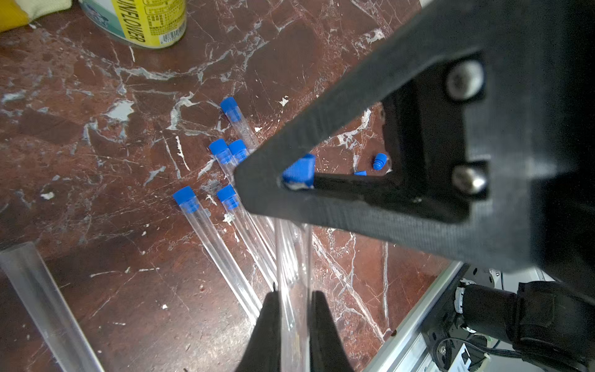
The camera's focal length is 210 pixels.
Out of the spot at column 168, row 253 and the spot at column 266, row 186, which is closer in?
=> the spot at column 266, row 186
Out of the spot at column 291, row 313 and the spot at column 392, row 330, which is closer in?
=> the spot at column 291, row 313
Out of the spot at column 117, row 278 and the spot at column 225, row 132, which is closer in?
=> the spot at column 117, row 278
